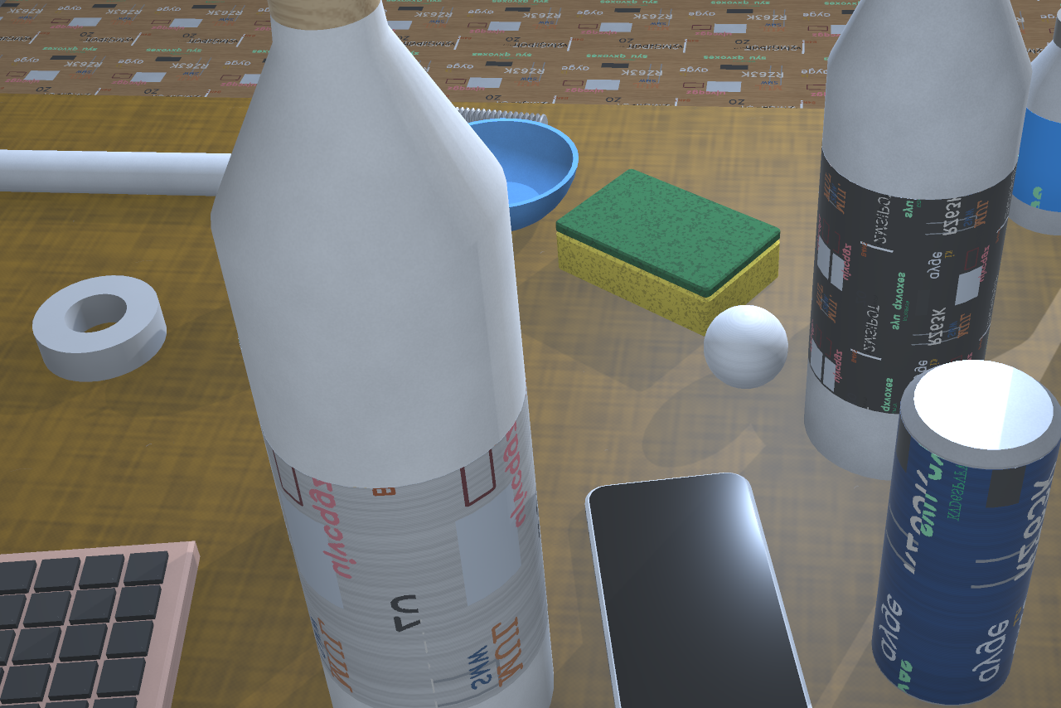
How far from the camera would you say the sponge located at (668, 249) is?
744 mm, roughly.
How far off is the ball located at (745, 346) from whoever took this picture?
Close to 680 mm.
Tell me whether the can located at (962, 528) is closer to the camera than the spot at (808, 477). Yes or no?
Yes.
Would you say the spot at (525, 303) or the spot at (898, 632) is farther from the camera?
The spot at (525, 303) is the more distant one.
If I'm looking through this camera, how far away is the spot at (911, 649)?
Approximately 545 mm.
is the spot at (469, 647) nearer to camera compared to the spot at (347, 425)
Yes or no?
No.
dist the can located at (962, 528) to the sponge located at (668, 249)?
Roughly 283 mm.
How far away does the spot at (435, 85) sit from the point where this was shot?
Roughly 419 mm.
